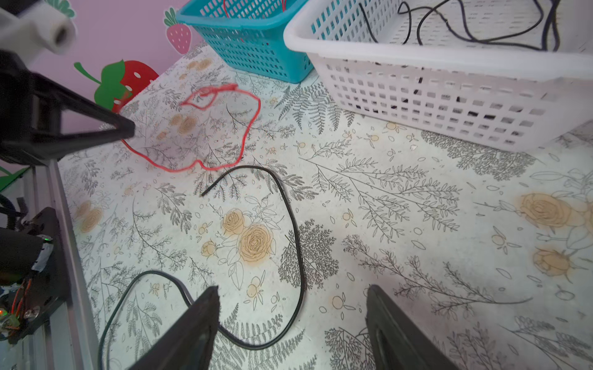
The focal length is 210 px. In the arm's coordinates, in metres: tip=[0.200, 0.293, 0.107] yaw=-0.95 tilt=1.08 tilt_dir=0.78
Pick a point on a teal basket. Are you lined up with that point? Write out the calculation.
Teal basket: at (246, 37)
Spot straight below the gripper: (324, 311)
Gap right in the picture ≈ -0.068 m
Gap up in the picture ≈ 0.306 m
Picture right, in the arm's axes = (cos(yaw), sin(yaw)) = (cos(-0.95), sin(-0.95)) = (0.582, -0.813)
Picture up, in the arm's axes = (-sin(yaw), cos(yaw)) = (0.813, 0.582)
Move = gap right × picture right + gap up × picture up = -0.068 × (0.582, -0.813) + 0.306 × (0.813, 0.582) = (0.209, 0.233) m
New position = tip + move = (0.200, 0.293) + (0.209, 0.233) = (0.409, 0.526) m
Distance to move = √(0.209² + 0.233²) = 0.313 m
Lined up (within 0.02 m)? 0.313 ≥ 0.02, so no
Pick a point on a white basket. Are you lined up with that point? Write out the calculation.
White basket: at (505, 98)
Spot straight below the gripper: (324, 311)
Gap right in the picture ≈ 0.143 m
Gap up in the picture ≈ 0.108 m
Picture right, in the arm's axes = (cos(yaw), sin(yaw)) = (cos(-0.95), sin(-0.95)) = (0.582, -0.813)
Picture up, in the arm's axes = (-sin(yaw), cos(yaw)) = (0.813, 0.582)
Move = gap right × picture right + gap up × picture up = 0.143 × (0.582, -0.813) + 0.108 × (0.813, 0.582) = (0.171, -0.053) m
New position = tip + move = (0.200, 0.293) + (0.171, -0.053) = (0.371, 0.240) m
Distance to move = √(0.171² + (-0.053)²) = 0.179 m
Lined up (within 0.02 m)? 0.179 ≥ 0.02, so no
